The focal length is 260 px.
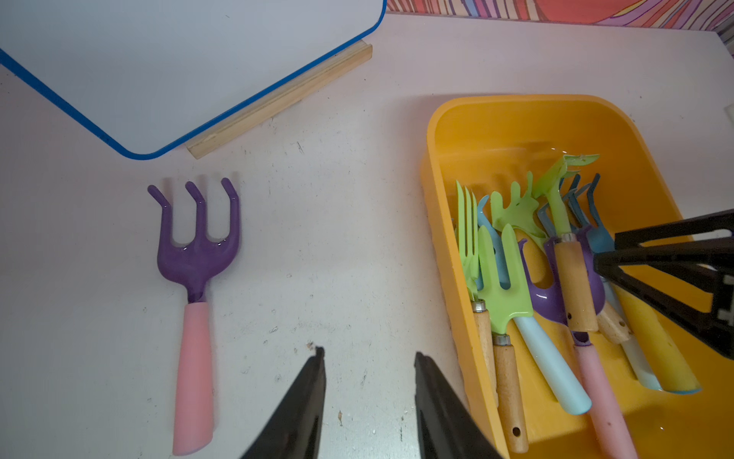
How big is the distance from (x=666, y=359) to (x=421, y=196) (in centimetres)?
25.9

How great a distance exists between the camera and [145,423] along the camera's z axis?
0.204 m

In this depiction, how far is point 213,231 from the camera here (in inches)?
9.98

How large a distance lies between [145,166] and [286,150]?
0.462 feet

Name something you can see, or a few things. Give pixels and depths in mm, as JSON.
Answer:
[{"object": "pink handle", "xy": [195, 375], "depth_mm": 204}]

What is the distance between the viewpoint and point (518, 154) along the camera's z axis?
32.9cm

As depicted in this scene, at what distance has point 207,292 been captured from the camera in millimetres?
237

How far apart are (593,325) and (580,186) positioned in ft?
0.569

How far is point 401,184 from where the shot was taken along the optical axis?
0.979 feet

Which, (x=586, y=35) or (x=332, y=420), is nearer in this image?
(x=332, y=420)

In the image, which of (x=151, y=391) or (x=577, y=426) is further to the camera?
(x=577, y=426)

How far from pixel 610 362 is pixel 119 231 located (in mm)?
511

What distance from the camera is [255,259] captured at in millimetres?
251

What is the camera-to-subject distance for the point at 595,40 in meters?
0.437

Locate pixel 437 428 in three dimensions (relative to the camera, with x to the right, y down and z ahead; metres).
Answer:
(0.018, 0.050, 0.067)

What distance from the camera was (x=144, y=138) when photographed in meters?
0.211

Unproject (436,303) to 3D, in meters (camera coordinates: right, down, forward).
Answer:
(0.071, 0.075, 0.264)

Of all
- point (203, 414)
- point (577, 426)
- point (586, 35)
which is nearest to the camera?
point (203, 414)
